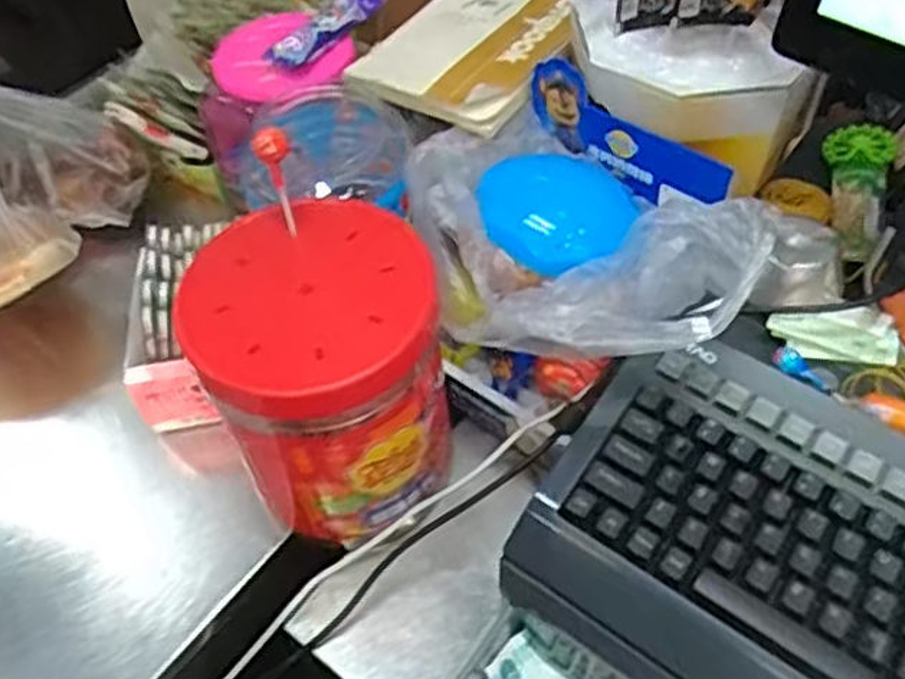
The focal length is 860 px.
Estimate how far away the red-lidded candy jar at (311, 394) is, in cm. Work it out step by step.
Edges: (330, 198), (328, 542)
Actual span ≈ 22.4 cm
Span in the image = √((330 − 328)² + (542 − 198)²) = 344 px
Distance = focal length × actual span / span in the image = 860 × 22.4 / 344 = 56.0 cm
